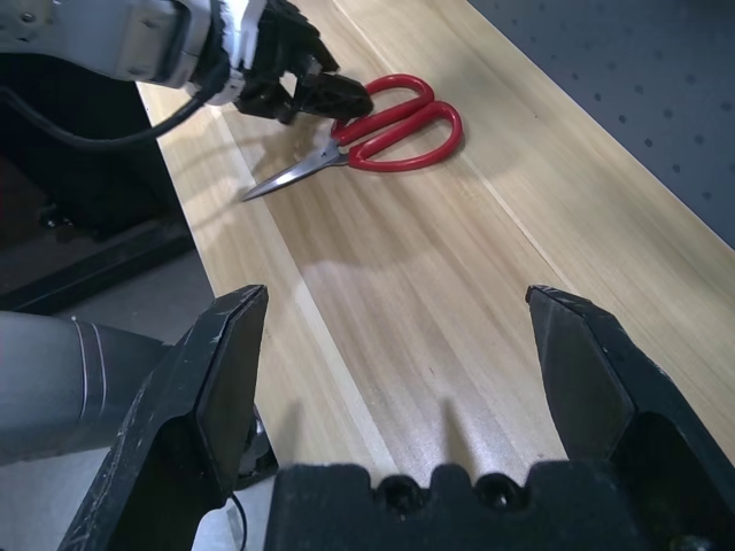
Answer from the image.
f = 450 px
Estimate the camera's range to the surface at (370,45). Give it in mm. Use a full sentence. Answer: Relative to the camera, the surface at (370,45) sits at a depth of 389 millimetres.
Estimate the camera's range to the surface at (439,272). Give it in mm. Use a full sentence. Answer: Relative to the camera, the surface at (439,272) sits at a depth of 279 millimetres.
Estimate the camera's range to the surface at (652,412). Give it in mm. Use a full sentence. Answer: Relative to the camera, the surface at (652,412) sits at a depth of 76 millimetres.
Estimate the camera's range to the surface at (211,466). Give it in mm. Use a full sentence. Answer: Relative to the camera, the surface at (211,466) sits at a depth of 84 millimetres.
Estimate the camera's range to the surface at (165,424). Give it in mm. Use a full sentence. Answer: Relative to the camera, the surface at (165,424) sits at a depth of 75 millimetres.
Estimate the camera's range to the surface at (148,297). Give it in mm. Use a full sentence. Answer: Relative to the camera, the surface at (148,297) sits at a depth of 964 millimetres.
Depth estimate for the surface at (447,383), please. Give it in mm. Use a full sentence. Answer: The camera sees the surface at (447,383) at a depth of 245 millimetres.
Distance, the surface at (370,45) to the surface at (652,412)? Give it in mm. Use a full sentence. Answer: The vector from the surface at (370,45) to the surface at (652,412) has a length of 384 millimetres.
